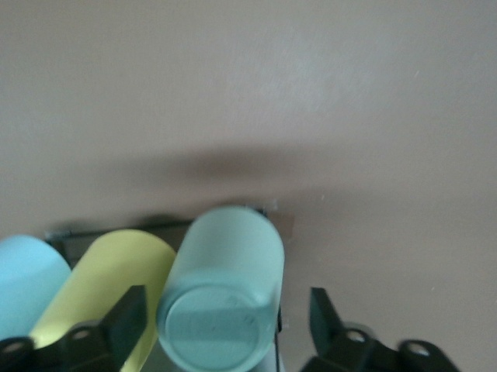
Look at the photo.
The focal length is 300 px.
<question>Which one is closer to the fingertips here, the yellow cup @ column 102, row 283 or the light blue cup @ column 27, row 274?
A. the yellow cup
B. the light blue cup</question>
<answer>A.</answer>
<question>the depth at the pale mint green cup @ column 226, row 303?
A. 14.3 centimetres
B. 31.2 centimetres</question>
<answer>A.</answer>
